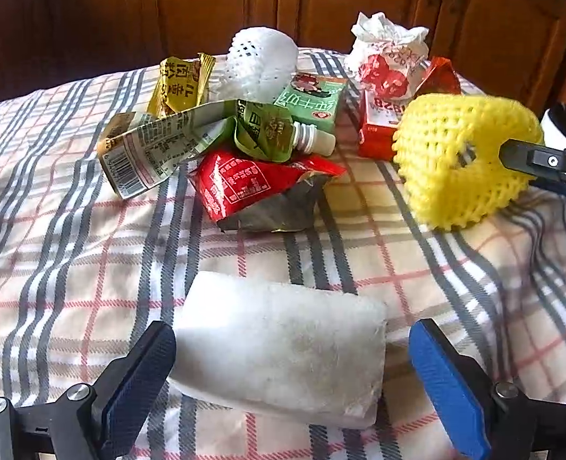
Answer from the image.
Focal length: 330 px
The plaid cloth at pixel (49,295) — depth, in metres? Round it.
approx. 0.15 metres
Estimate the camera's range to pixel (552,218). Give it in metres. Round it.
approx. 0.20 metres
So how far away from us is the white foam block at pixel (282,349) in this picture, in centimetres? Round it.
approx. 11 centimetres
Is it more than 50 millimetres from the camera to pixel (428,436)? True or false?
true
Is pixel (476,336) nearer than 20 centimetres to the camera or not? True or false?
true
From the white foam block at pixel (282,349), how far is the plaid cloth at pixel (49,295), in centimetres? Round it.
approx. 14 centimetres
